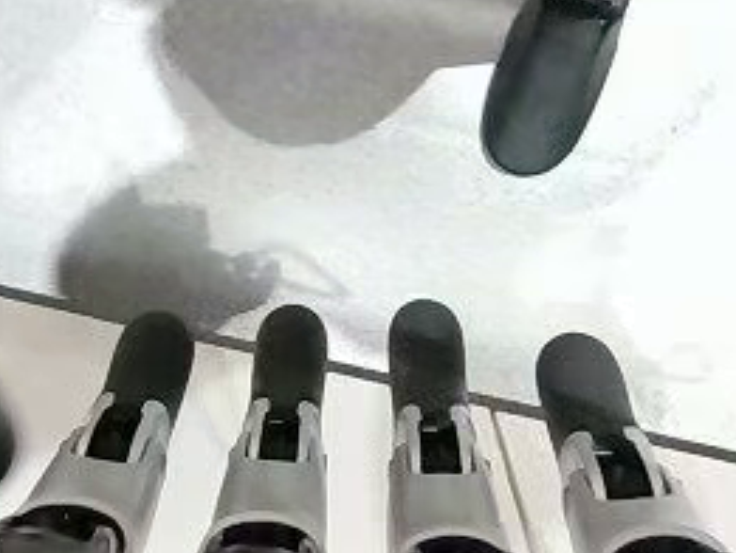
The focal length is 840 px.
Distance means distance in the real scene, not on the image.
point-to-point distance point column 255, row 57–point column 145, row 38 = 77 millimetres
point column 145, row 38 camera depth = 580 millimetres
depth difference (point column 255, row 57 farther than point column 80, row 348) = 131 millimetres
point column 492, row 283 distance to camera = 600 millimetres
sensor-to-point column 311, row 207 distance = 593 millimetres
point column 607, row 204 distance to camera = 593 millimetres
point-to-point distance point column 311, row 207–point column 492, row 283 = 137 millimetres
